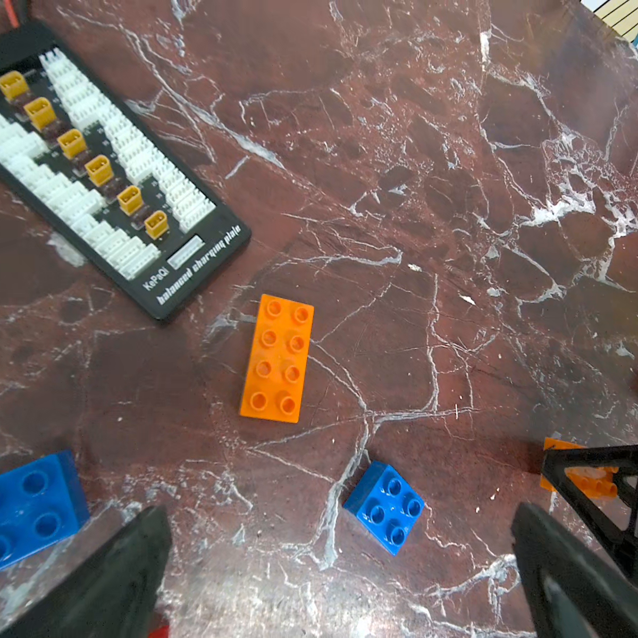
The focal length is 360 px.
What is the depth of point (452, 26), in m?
0.330
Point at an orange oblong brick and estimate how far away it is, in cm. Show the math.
Location: (277, 359)
Edge pixels: (250, 354), (306, 363)
Size in the image = sqrt((306 - 250)^2 + (363 - 354)^2) = 57 px
Actual size: about 3.1 cm
Distance from the camera = focal length * actual size / size in the image = 360 * 3.1 / 57 = 19.6 cm
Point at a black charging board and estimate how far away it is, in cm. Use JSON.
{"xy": [74, 170], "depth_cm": 17.2}
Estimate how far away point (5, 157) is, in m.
0.161
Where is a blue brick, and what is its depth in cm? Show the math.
Location: (21, 512)
Edge pixels: (8, 472), (40, 550)
Size in the image = sqrt((40 - 8)^2 + (550 - 472)^2) = 84 px
Actual size: about 3.1 cm
Distance from the camera = focal length * actual size / size in the image = 360 * 3.1 / 84 = 13.3 cm
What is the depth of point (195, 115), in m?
0.218
